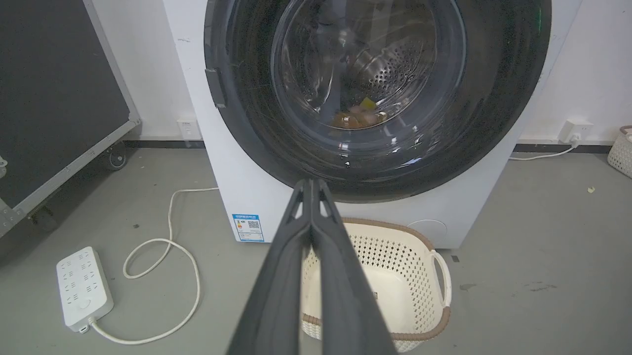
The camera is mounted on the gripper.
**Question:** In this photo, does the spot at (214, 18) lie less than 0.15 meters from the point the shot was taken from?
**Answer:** nope

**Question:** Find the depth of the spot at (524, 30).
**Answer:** 0.305 meters

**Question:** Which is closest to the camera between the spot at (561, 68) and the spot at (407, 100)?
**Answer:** the spot at (407, 100)

